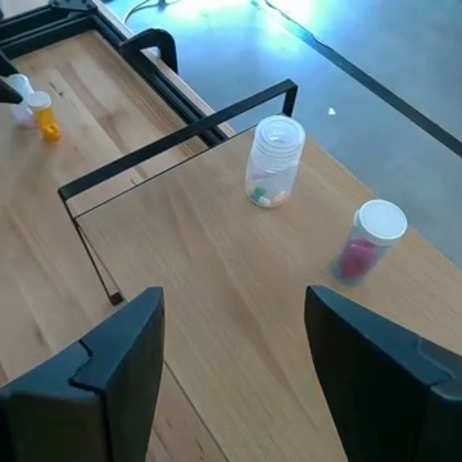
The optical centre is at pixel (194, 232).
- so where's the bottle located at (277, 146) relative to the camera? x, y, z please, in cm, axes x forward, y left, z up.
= [26.1, -4.7, 5.2]
